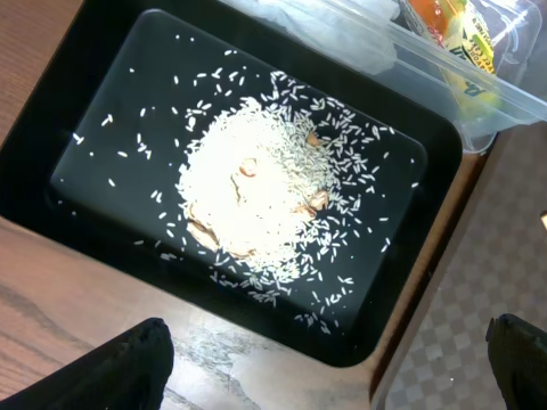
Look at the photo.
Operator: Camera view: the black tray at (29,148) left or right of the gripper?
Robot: left
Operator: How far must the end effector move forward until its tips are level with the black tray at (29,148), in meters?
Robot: 0.163m
